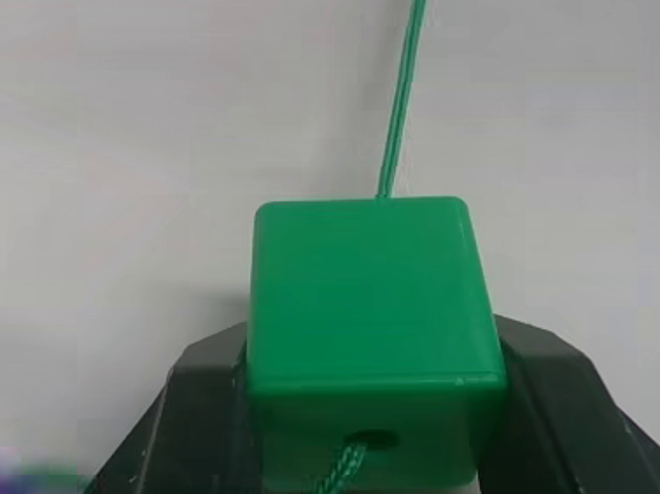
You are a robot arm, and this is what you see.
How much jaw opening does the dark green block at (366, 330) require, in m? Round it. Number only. 0.03
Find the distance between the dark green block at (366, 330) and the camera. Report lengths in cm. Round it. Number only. 8
